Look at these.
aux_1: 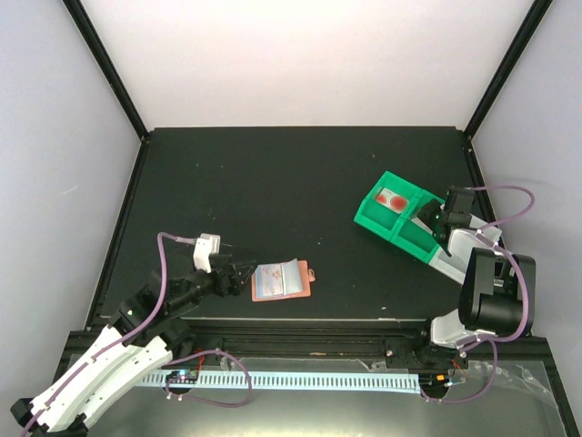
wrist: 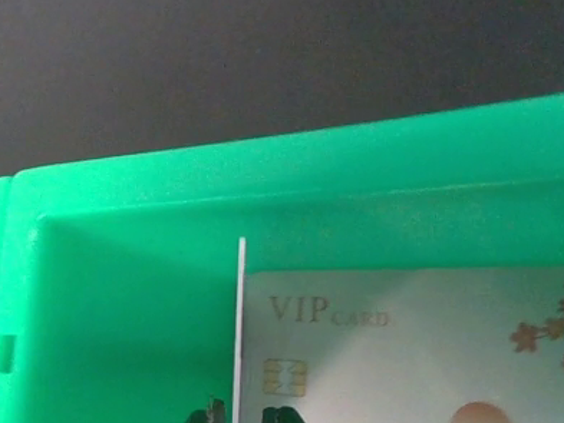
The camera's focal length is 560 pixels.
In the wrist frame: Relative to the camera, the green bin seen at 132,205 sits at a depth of 0.094 metres.
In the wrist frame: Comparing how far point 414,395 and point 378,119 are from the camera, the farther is point 378,119.
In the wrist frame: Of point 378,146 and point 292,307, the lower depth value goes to point 378,146.
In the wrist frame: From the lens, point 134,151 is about 0.202 metres away.
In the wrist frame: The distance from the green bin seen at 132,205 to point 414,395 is 0.080 metres.
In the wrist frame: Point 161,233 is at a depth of 0.108 metres.
